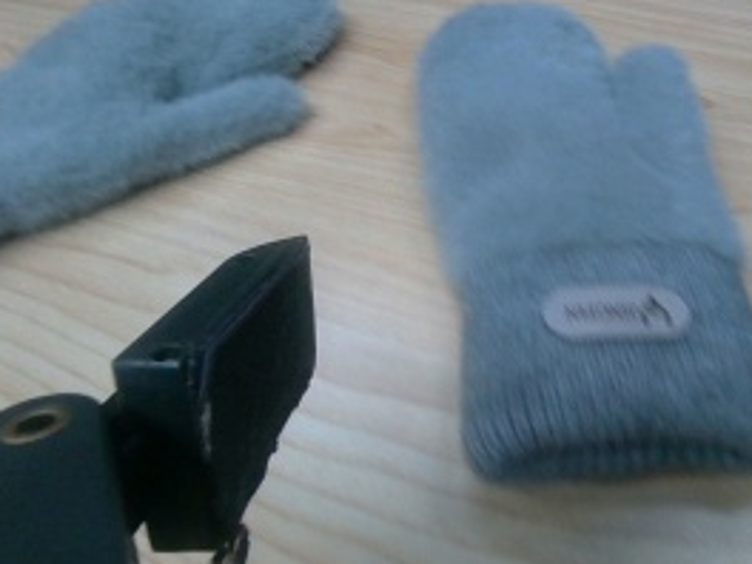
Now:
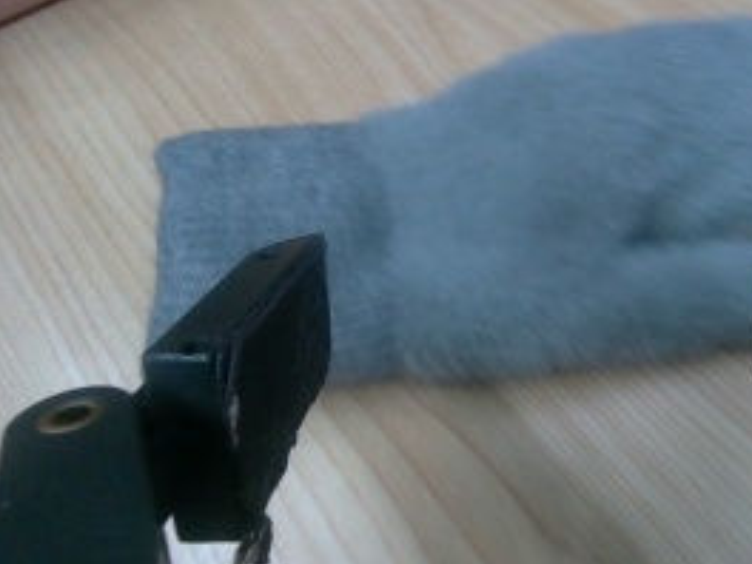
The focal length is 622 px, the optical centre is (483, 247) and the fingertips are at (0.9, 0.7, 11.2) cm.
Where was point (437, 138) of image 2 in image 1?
[7, 82]
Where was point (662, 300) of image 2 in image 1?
[190, 116]
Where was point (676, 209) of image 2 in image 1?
[191, 74]
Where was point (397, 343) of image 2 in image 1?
[0, 194]
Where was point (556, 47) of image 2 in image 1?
[85, 11]
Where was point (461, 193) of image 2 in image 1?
[30, 102]
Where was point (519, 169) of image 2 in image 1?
[69, 76]
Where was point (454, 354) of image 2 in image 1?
[46, 185]
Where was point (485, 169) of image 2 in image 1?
[46, 84]
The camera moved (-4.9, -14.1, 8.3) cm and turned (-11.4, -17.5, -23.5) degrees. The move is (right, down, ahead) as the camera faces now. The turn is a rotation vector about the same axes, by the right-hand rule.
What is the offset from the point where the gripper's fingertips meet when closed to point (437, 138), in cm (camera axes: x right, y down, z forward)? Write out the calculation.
Same point in image 1: (7, 82)
Lens distortion: small
With the camera's turn undone = (7, 82) rotated by (11.4, 17.5, 23.5) degrees = (341, -156)
Parallax in y = -156 - 138 = -294 px
Pixels from centre = -156 - 247 = -403 px
Depth = (focal length * move down - pixels from centre * move ahead) / parallax = (622 * (-14.1) - (-403) * 8.3) / (-294) = (-8770.2 - (-3344.9)) / (-294) = -5425.3 / (-294) = 18.5 cm
Right of the camera = (x - centre x) * depth / focal length = (437 - 483) * 18.5 / 622 = -1.4 cm
Down from the camera = (y - centre y) * depth / focal length = (138 - 247) * 18.5 / 622 = -3.2 cm
From the fingertips = (right, down, depth) - fingertips = (-1.4, -3.2, 18.5) - (0.9, 0.7, 11.2) = (-2.3, -3.9, 7.3) cm
Between the fingers? no
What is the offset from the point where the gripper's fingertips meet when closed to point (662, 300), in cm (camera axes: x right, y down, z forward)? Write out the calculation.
Same point in image 1: (190, 116)
Lens distortion: small
With the camera's turn undone = (190, 116) rotated by (11.4, 17.5, 23.5) degrees = (480, -73)
Parallax in y = -73 - 300 = -373 px
Pixels from centre = -73 - 247 = -320 px
Depth = (focal length * move down - pixels from centre * move ahead) / parallax = (622 * (-14.1) - (-320) * 8.3) / (-373) = (-8770.2 - (-2656)) / (-373) = -6114.2 / (-373) = 16.4 cm
Right of the camera = (x - centre x) * depth / focal length = (662 - 483) * 16.4 / 622 = 4.7 cm
Down from the camera = (y - centre y) * depth / focal length = (300 - 247) * 16.4 / 622 = 1.4 cm
From the fingertips = (right, down, depth) - fingertips = (4.7, 1.4, 16.4) - (0.9, 0.7, 11.2) = (3.8, 0.7, 5.2) cm
Between the fingers? no
